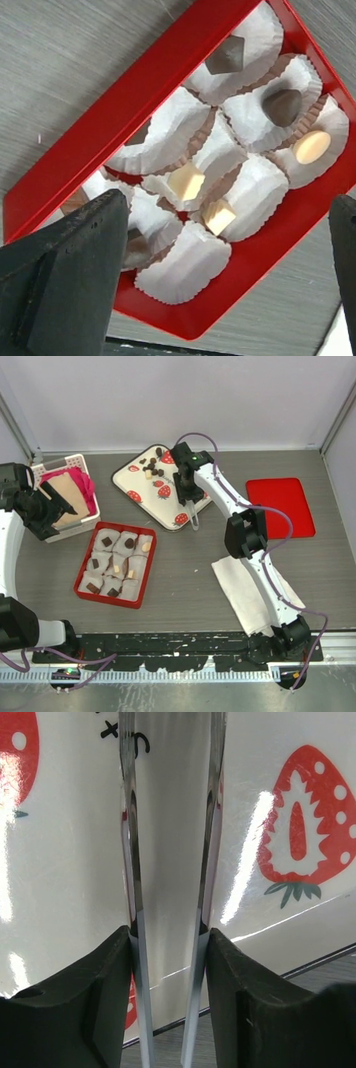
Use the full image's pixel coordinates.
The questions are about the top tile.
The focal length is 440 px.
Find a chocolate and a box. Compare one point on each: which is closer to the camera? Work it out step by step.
Chocolate: pixel (282, 107), depth ≈ 36.5 cm
Box: pixel (109, 134), depth ≈ 28.0 cm
Depths: 28.0 < 36.5
Answer: box
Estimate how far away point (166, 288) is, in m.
0.41
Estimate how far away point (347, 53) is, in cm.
39.4
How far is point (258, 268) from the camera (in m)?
0.40
